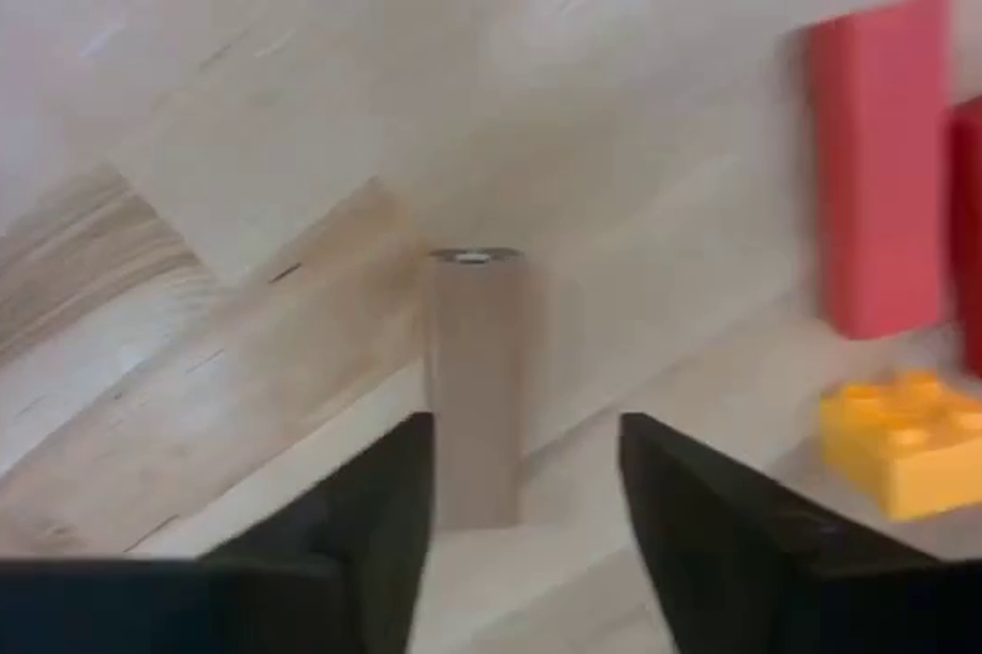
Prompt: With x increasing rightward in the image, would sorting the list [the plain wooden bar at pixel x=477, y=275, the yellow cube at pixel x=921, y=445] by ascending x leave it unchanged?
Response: yes

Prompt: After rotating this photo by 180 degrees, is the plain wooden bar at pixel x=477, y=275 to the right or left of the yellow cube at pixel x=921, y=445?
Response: right

